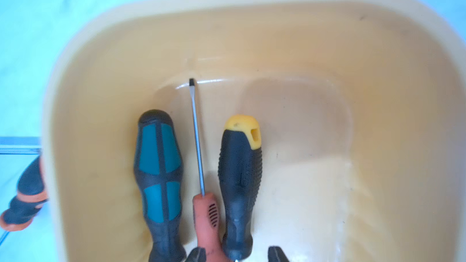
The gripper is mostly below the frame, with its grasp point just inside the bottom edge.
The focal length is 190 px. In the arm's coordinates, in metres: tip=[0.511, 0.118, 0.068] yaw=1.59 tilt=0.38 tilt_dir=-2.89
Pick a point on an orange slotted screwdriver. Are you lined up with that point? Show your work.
Orange slotted screwdriver: pixel (210, 229)
Going straight down, the gripper lands at: (241, 232)
Error right in the picture ≈ -0.021 m
Error up in the picture ≈ -0.002 m
Picture right, in the arm's axes = (cos(yaw), sin(yaw)) = (cos(1.59), sin(1.59)) = (-0.019, 1.000)
Picture up, in the arm's axes = (-sin(yaw), cos(yaw)) = (-1.000, -0.019)
Move = error right × picture right + error up × picture up = -0.021 × (-0.019, 1.000) + (-0.002) × (-1.000, -0.019) = (0.002, -0.021) m
Target = tip + move = (0.511, 0.118) + (0.002, -0.021) = (0.513, 0.097) m
Distance to move = √(0.002² + (-0.021)²) = 0.021 m
Lined up (within 0.02 m)? 0.021 ≥ 0.02, so no
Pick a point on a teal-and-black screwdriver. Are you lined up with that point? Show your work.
Teal-and-black screwdriver: pixel (159, 184)
Going straight down, the gripper lands at: (241, 232)
Error right in the picture ≈ -0.049 m
Error up in the picture ≈ 0.029 m
Picture right, in the arm's axes = (cos(yaw), sin(yaw)) = (cos(1.59), sin(1.59)) = (-0.019, 1.000)
Picture up, in the arm's axes = (-sin(yaw), cos(yaw)) = (-1.000, -0.019)
Move = error right × picture right + error up × picture up = -0.049 × (-0.019, 1.000) + 0.029 × (-1.000, -0.019) = (-0.028, -0.050) m
Target = tip + move = (0.511, 0.118) + (-0.028, -0.050) = (0.483, 0.068) m
Distance to move = √((-0.028)² + (-0.050)²) = 0.057 m
Lined up (within 0.02 m)? 0.057 ≥ 0.02, so no
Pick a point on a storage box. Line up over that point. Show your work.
Storage box: pixel (57, 124)
Going straight down, the gripper lands at: (241, 232)
Error right in the picture ≈ -0.078 m
Error up in the picture ≈ 0.062 m
Picture right, in the arm's axes = (cos(yaw), sin(yaw)) = (cos(1.59), sin(1.59)) = (-0.019, 1.000)
Picture up, in the arm's axes = (-sin(yaw), cos(yaw)) = (-1.000, -0.019)
Move = error right × picture right + error up × picture up = -0.078 × (-0.019, 1.000) + 0.062 × (-1.000, -0.019) = (-0.061, -0.079) m
Target = tip + move = (0.511, 0.118) + (-0.061, -0.079) = (0.450, 0.039) m
Distance to move = √((-0.061)² + (-0.079)²) = 0.100 m
Lined up to begin with (within 0.02 m)? 0.100 ≥ 0.02, so no
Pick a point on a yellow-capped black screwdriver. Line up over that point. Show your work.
Yellow-capped black screwdriver: pixel (239, 184)
Going straight down, the gripper lands at: (241, 232)
Error right in the picture ≈ -0.001 m
Error up in the picture ≈ 0.030 m
Picture right, in the arm's axes = (cos(yaw), sin(yaw)) = (cos(1.59), sin(1.59)) = (-0.019, 1.000)
Picture up, in the arm's axes = (-sin(yaw), cos(yaw)) = (-1.000, -0.019)
Move = error right × picture right + error up × picture up = -0.001 × (-0.019, 1.000) + 0.030 × (-1.000, -0.019) = (-0.030, -0.002) m
Target = tip + move = (0.511, 0.118) + (-0.030, -0.002) = (0.481, 0.116) m
Distance to move = √((-0.030)² + (-0.002)²) = 0.030 m
Lined up to begin with (within 0.02 m)? 0.030 ≥ 0.02, so no
